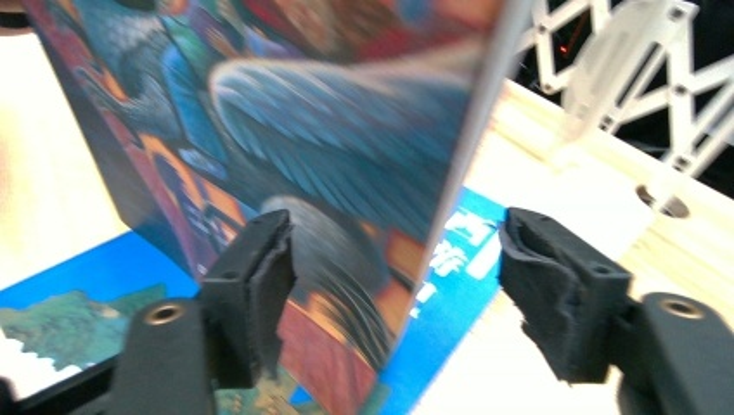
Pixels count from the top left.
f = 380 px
Q1. Depth ordering question: pixel x=677, y=325 in front of pixel x=504, y=149 relative to the camera? Answer in JSON.
A1. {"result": true}

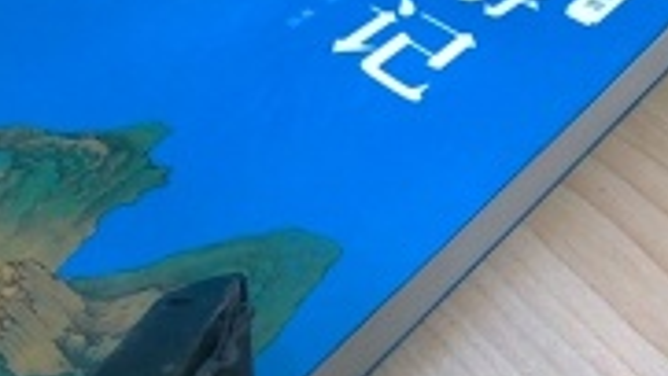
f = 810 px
Q2. Depth ordering question: pixel x=201, y=200 in front of pixel x=584, y=296 relative to the camera? Answer in JSON.
A2. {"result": true}

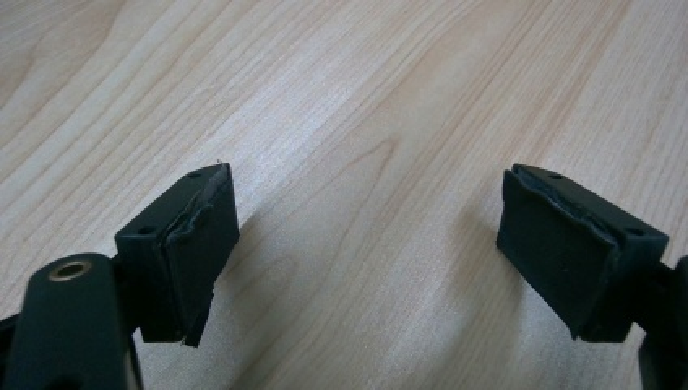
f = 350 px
Q3. Depth ordering question: pixel x=518, y=278 in front of pixel x=90, y=112 relative to the camera? Answer in JSON.
A3. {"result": true}

